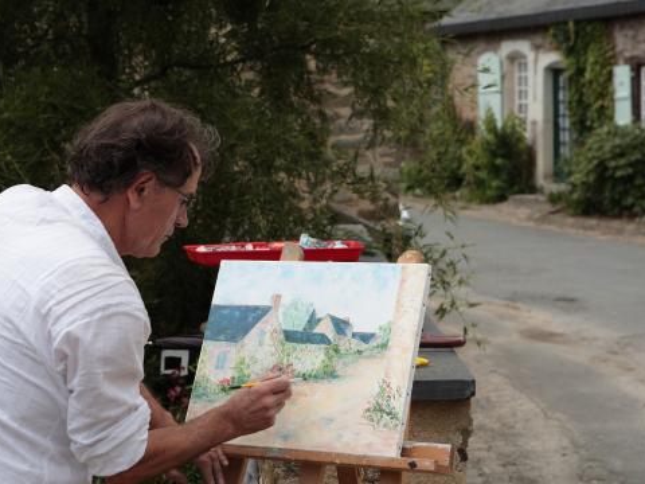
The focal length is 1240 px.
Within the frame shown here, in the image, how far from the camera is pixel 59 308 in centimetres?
242

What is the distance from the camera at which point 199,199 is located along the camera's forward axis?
6.12 metres

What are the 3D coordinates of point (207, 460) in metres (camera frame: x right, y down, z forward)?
(-0.31, 0.59, 3.36)

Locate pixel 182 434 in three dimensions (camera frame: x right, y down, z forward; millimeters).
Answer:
(-314, 431, 2781)

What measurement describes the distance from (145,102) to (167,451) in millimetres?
762

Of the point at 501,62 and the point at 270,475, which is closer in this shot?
the point at 270,475

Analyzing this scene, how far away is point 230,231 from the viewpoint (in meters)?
6.24

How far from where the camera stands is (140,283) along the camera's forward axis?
6.11 meters

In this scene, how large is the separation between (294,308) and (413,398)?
1150mm

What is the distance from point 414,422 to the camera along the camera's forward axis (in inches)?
182

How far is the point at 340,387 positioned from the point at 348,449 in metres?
0.19

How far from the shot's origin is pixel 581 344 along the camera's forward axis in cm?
957

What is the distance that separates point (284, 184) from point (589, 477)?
6.98 feet

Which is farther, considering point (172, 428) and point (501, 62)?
point (501, 62)

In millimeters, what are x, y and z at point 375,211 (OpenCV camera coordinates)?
(327, -186, 7665)

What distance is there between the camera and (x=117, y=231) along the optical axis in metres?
2.65

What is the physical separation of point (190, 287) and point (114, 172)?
12.8 ft

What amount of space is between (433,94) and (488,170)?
15.3 metres

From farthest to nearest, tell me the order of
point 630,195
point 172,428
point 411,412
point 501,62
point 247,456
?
point 501,62, point 630,195, point 411,412, point 247,456, point 172,428

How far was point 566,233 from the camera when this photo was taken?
1738 cm

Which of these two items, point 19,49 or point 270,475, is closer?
point 270,475

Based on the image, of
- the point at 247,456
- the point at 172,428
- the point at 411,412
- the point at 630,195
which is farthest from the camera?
the point at 630,195

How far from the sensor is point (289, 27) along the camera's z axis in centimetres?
655
